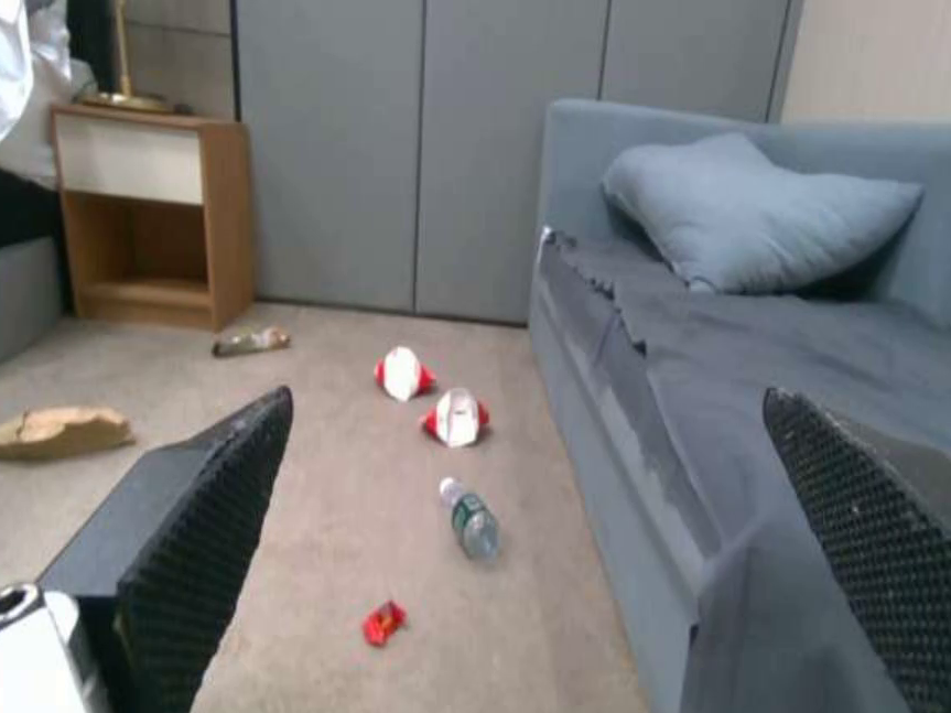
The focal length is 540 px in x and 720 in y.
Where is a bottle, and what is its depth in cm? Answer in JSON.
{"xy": [474, 521], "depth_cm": 81.7}
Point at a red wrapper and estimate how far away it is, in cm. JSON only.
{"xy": [381, 624], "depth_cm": 69.8}
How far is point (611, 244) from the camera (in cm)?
134.4
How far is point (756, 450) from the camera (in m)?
0.489
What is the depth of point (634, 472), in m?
0.681
